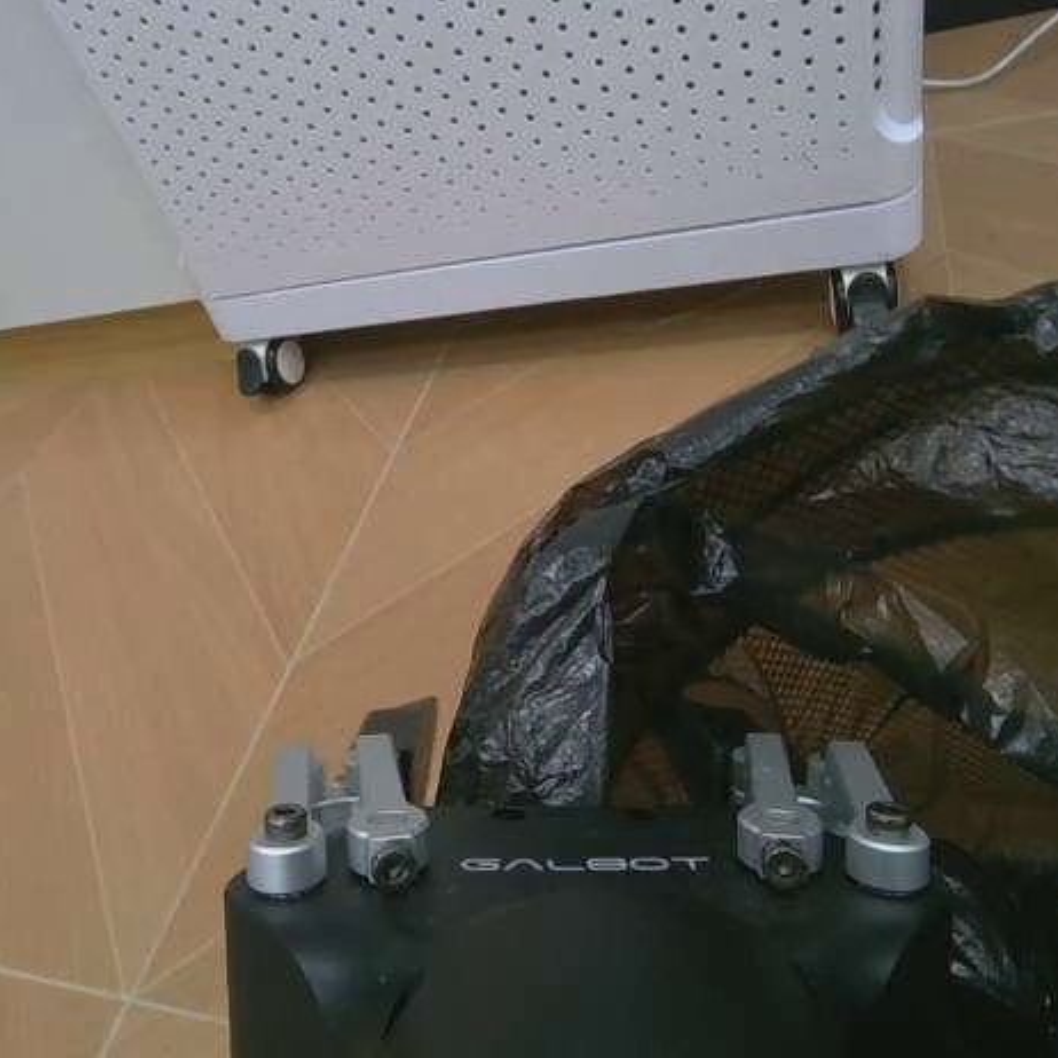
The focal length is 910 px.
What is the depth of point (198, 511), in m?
0.754
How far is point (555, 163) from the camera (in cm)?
59.5
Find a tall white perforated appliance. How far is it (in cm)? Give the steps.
Pixel: (372, 140)
Endpoints: (133, 149), (919, 149)
Apparent span = 919 − 133 = 786 px
True span ≈ 54.6 cm
Distance from the camera = focal length × true span ÷ apparent span = 910 × 54.6 ÷ 786 = 63.2 cm
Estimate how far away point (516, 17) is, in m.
0.533
